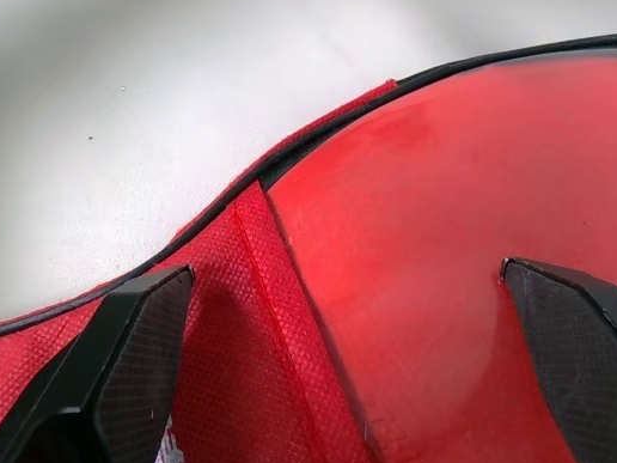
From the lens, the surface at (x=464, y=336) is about 10 centimetres away.
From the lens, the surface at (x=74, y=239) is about 16 centimetres away.
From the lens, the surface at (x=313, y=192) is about 12 centimetres away.
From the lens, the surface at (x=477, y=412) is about 9 centimetres away.
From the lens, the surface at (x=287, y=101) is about 18 centimetres away.
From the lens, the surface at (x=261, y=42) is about 20 centimetres away.
